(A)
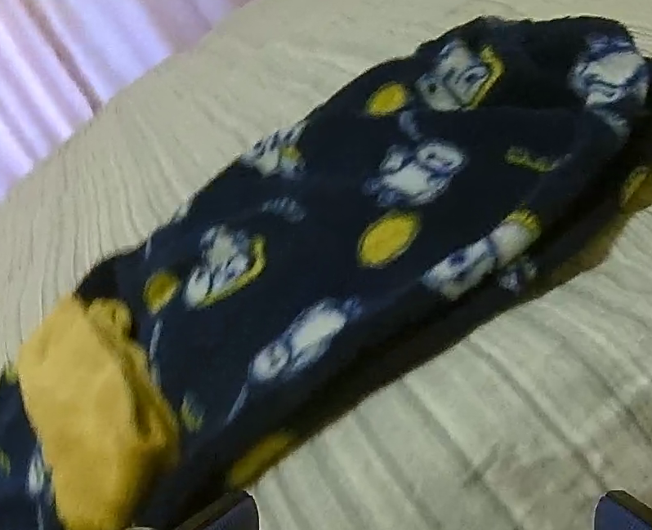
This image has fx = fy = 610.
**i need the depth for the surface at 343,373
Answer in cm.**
About 22.1 cm.

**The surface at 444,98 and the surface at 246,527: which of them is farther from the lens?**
The surface at 444,98.

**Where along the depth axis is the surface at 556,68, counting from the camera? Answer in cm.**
About 29.7 cm.

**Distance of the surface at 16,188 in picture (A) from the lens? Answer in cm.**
About 134.0 cm.

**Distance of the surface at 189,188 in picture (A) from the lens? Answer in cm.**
About 60.8 cm.

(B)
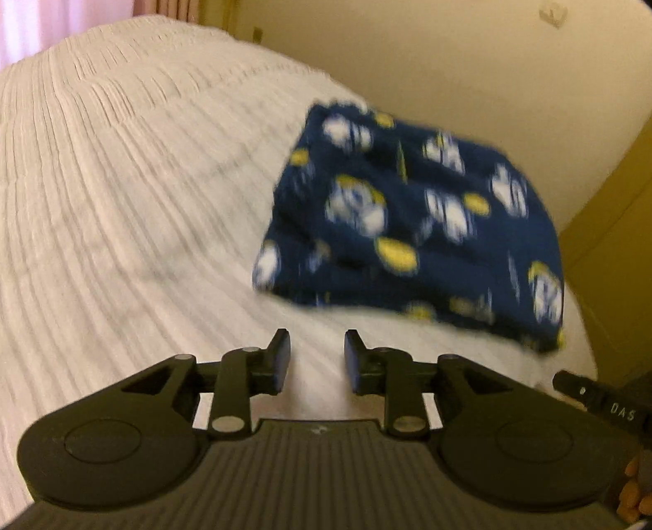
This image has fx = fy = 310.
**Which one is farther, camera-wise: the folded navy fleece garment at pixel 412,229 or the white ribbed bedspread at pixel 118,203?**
The white ribbed bedspread.

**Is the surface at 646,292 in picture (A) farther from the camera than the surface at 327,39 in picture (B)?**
No.

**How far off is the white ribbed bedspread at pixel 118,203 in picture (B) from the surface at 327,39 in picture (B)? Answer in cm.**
About 134.1 cm.

